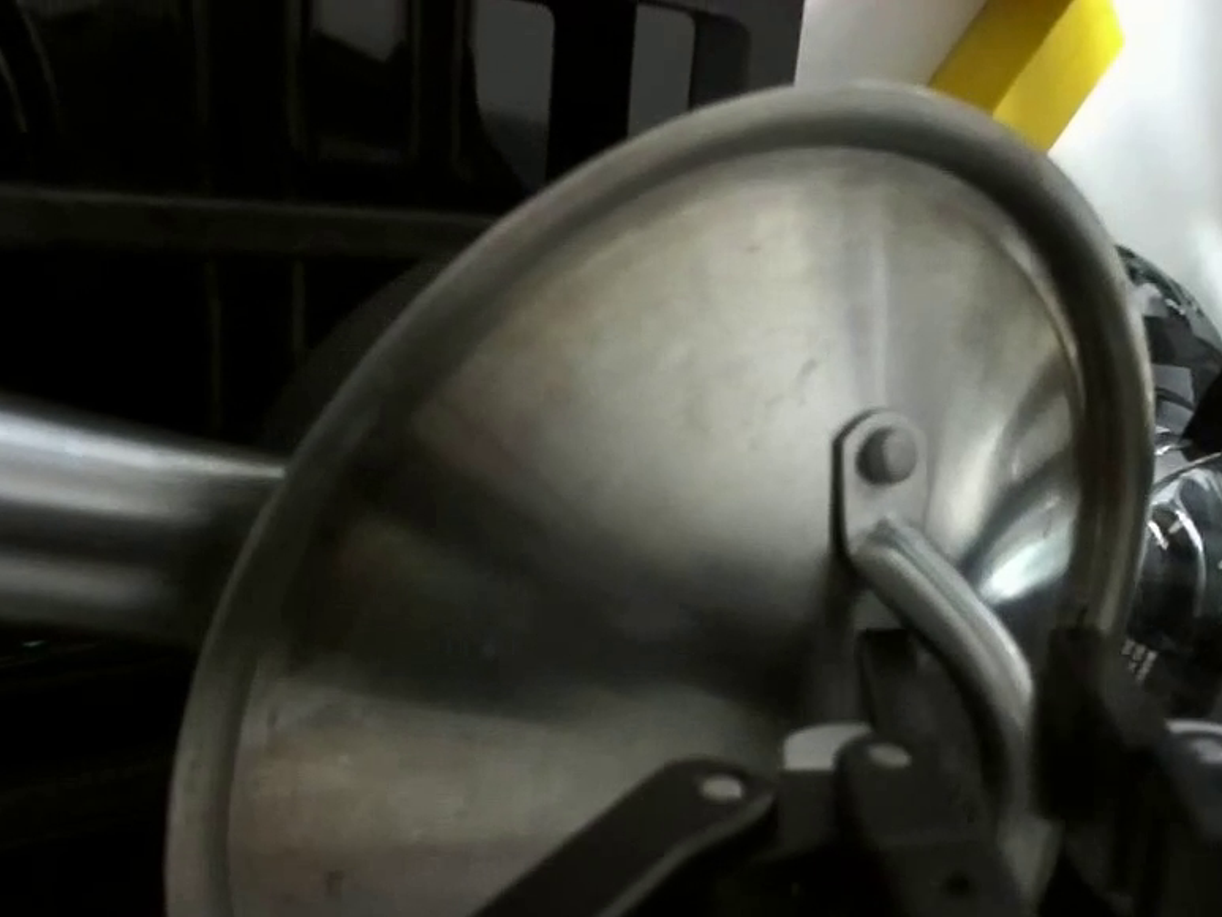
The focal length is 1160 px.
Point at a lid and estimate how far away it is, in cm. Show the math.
Pixel: (530, 615)
Edge pixels: (177, 767), (1111, 252)
Size in the image = √((1111 - 177)² + (767 - 252)²) = 1067 px
Real size ≈ 15.2 cm
Distance from the camera = focal length · real size / size in the image = 1160 · 15.2 / 1067 = 16.5 cm
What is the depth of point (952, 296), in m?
0.174
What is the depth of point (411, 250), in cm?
20.7
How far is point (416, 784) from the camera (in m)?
0.150
